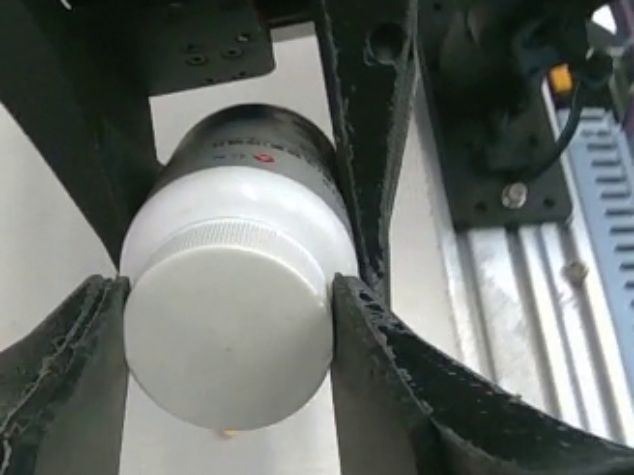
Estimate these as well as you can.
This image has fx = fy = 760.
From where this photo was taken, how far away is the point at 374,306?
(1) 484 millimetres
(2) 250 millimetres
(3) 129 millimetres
3
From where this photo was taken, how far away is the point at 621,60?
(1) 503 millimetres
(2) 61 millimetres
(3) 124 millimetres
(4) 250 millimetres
1
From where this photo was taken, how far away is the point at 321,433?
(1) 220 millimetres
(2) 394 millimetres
2
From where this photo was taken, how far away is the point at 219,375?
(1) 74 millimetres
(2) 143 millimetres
2
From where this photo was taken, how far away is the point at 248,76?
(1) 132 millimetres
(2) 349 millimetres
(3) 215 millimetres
3
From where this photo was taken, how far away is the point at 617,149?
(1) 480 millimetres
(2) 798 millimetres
1
